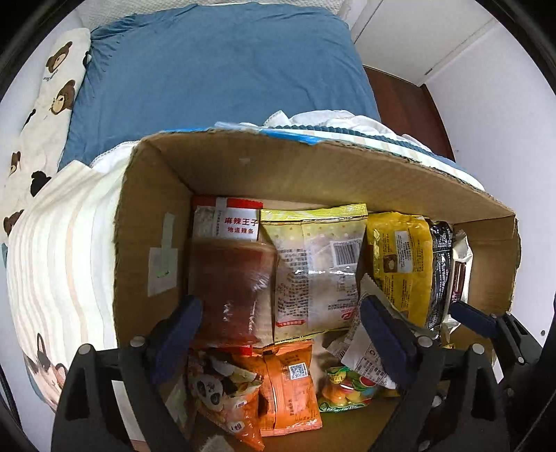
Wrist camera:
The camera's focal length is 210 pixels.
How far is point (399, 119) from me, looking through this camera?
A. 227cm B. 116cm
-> B
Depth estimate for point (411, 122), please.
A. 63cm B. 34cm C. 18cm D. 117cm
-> D
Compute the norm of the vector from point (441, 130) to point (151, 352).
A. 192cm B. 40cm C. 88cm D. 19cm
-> A
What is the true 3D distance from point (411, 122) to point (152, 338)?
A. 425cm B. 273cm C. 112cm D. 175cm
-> D
